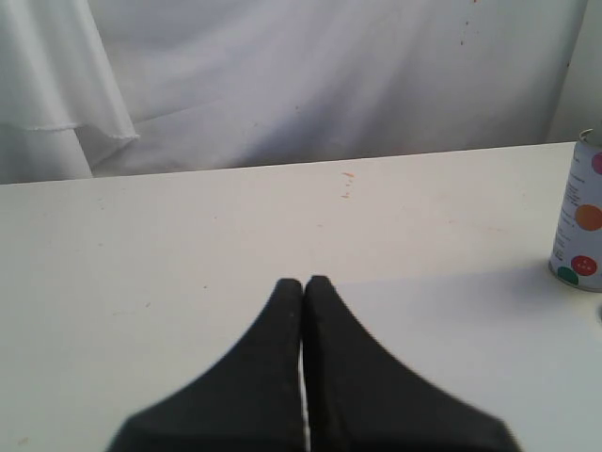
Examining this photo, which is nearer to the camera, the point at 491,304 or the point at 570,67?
the point at 491,304

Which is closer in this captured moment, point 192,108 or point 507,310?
point 507,310

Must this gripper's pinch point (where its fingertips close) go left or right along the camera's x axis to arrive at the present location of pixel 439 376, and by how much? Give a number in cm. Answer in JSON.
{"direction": "right", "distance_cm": 10.3}

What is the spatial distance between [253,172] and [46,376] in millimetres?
399

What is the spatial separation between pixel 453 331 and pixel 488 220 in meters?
0.198

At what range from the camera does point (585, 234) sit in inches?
15.64

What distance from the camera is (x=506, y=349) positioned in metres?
0.365

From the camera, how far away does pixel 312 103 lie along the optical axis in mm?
811

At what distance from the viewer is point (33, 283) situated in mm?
481

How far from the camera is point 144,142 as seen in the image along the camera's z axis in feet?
2.762

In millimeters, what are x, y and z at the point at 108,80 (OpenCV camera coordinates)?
(-310, -202, 759)

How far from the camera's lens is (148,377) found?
36.2 centimetres

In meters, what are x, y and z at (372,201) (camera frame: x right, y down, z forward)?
(0.095, -0.005, 0.596)

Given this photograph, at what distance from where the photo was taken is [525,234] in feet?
1.674

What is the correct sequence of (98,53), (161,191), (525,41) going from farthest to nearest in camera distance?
1. (525,41)
2. (98,53)
3. (161,191)

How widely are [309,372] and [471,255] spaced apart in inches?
16.50

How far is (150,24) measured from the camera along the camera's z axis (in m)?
0.757

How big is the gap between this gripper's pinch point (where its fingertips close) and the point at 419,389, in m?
0.055

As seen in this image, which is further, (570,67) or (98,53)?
(570,67)

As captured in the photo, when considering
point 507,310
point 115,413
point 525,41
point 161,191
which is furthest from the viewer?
point 525,41

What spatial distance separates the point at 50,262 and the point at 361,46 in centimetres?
56.9

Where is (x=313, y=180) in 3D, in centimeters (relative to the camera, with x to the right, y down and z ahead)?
(2.1, -3.6, 66.4)

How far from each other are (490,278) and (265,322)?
15.86 inches

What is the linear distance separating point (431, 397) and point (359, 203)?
1.747 feet

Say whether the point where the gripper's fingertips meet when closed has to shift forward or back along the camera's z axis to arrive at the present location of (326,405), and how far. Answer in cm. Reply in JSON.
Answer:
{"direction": "back", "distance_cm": 5.5}

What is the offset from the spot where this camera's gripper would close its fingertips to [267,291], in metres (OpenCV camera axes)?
(-0.032, 0.051, 0.326)

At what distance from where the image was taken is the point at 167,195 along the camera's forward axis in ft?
2.121
